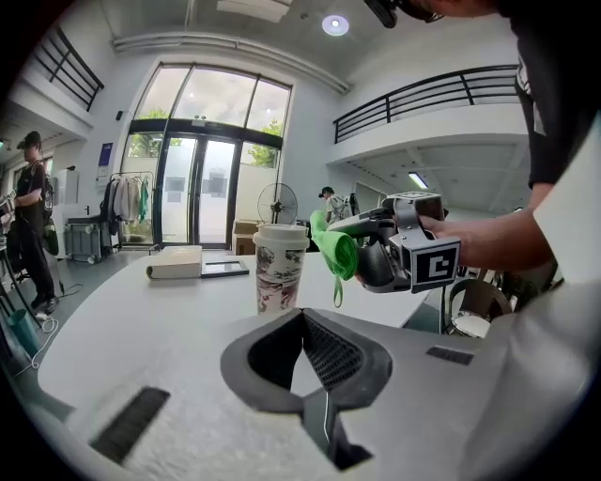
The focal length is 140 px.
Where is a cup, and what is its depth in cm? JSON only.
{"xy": [280, 244], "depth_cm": 18.6}
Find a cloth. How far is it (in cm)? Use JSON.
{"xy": [336, 248], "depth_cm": 17.4}
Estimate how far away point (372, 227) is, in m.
0.185
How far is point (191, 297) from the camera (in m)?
0.271
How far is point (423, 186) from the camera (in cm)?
299.5
